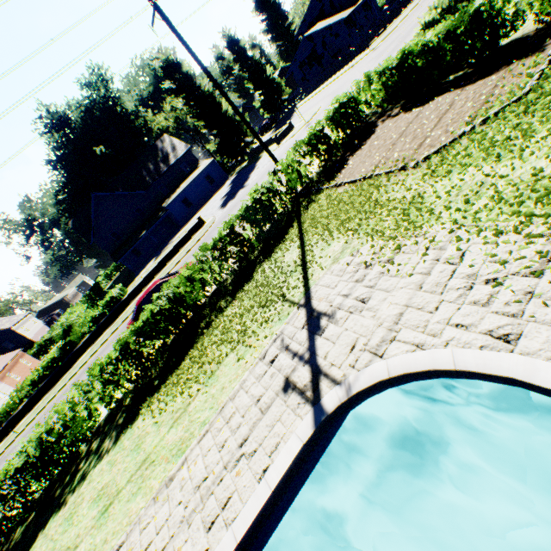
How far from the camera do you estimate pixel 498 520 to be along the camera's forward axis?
15.1ft

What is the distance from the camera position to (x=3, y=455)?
60.5ft

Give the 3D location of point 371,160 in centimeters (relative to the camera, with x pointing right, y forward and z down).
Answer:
(366, 1049, -438)

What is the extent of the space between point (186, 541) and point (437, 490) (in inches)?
188

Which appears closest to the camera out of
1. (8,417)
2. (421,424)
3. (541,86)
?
(421,424)

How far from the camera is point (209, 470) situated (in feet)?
18.0

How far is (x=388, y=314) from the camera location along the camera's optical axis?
5.14m

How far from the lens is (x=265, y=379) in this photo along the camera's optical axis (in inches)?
244

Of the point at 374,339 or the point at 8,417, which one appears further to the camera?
the point at 8,417

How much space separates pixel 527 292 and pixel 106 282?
2828 inches

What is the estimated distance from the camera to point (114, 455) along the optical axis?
8461 millimetres

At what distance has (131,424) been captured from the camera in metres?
9.05

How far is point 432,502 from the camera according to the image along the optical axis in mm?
5316

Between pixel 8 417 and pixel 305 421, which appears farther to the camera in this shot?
pixel 8 417

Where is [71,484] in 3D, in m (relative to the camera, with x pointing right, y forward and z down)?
(-6.70, 9.06, 6.87)

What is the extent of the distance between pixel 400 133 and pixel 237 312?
352 inches

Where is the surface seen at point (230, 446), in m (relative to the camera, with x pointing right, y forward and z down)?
(-0.91, 5.57, 3.45)

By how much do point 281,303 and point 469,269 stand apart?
15.0 feet

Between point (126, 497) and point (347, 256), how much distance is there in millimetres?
8072

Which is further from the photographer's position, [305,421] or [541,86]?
[541,86]

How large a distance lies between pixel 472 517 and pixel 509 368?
3.49 meters

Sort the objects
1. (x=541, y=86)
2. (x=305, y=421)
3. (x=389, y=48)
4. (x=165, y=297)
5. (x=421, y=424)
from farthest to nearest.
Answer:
(x=389, y=48) → (x=165, y=297) → (x=541, y=86) → (x=421, y=424) → (x=305, y=421)

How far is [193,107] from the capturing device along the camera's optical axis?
34031 millimetres
